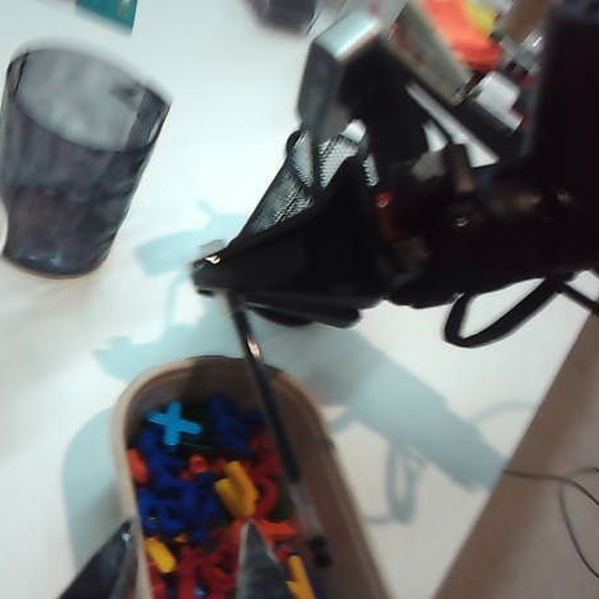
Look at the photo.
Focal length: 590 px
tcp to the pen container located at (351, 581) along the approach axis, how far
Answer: About 114 mm along the axis.
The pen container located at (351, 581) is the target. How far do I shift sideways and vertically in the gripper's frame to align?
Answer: The gripper should go 57 mm right and 162 mm down.
